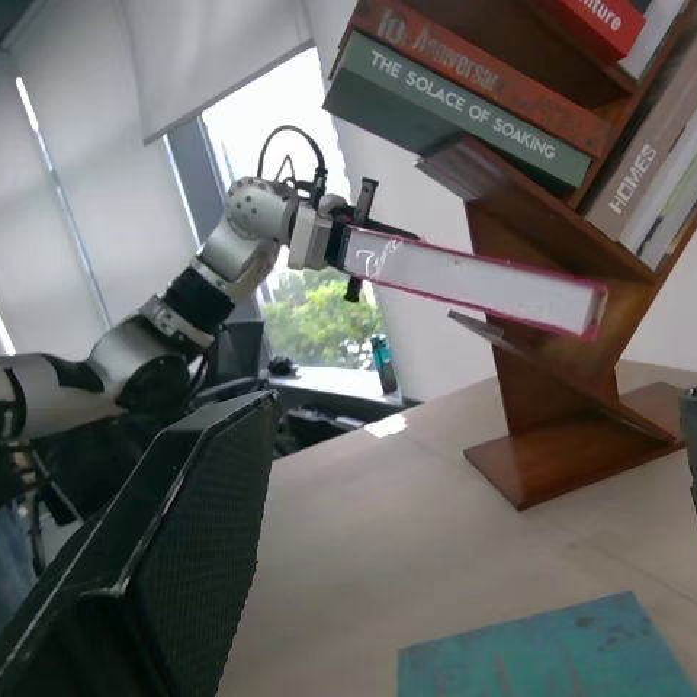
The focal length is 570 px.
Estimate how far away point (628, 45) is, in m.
0.47
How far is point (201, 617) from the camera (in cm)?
6.8
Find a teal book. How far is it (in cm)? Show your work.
Location: (600, 646)
Endpoints: (416, 644), (667, 644)
Size in pixels = 667 - 416 = 251 px
Physical size: about 15.5 cm
Depth = focal length * physical size / size in pixels = 570 * 15.5 / 251 = 35.2 cm
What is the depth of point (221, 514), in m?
0.07
